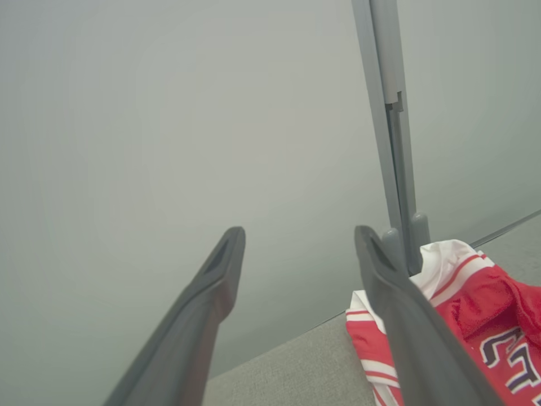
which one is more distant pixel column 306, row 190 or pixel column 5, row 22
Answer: pixel column 306, row 190
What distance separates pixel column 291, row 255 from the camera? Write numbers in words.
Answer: fifty-three centimetres
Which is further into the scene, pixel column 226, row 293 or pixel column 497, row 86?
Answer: pixel column 497, row 86
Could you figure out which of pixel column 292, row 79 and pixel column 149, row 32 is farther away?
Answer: pixel column 292, row 79
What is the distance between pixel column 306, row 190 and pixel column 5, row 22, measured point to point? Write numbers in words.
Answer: forty-three centimetres
